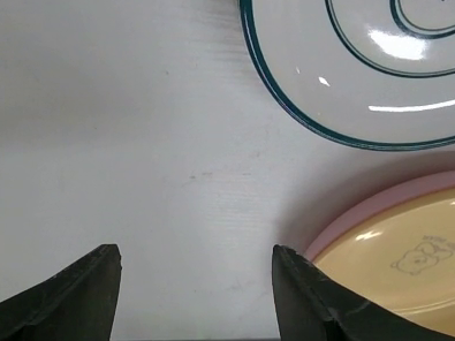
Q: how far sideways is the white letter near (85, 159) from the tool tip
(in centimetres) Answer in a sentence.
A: This image doesn't seem to have a white letter in it.
